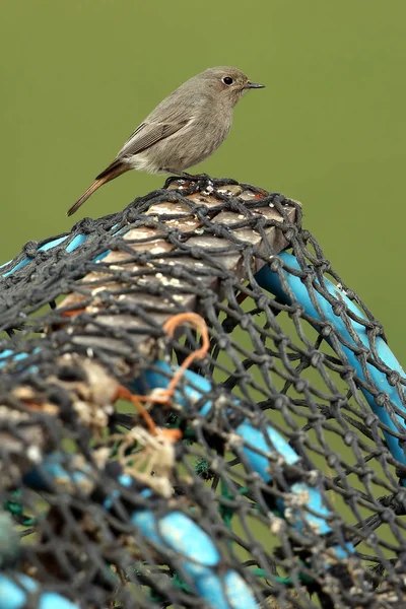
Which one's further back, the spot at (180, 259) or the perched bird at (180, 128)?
perched bird at (180, 128)
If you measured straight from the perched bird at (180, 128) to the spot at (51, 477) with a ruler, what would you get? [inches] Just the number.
17.0
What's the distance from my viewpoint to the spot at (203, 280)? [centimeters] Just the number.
50.9
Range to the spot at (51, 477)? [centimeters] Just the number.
44.8
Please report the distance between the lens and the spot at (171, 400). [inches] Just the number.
18.7
